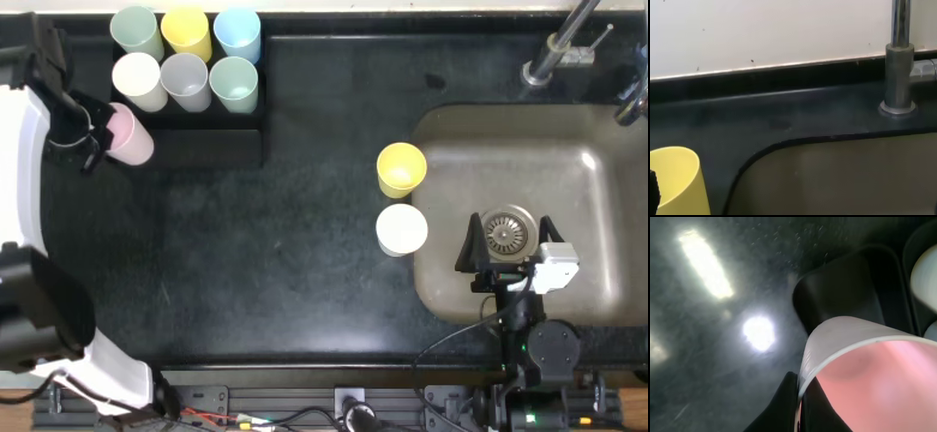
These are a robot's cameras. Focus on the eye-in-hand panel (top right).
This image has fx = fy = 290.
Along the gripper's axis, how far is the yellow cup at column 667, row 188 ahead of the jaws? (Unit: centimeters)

It's 9.5 centimeters.

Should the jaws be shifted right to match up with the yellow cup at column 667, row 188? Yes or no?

No

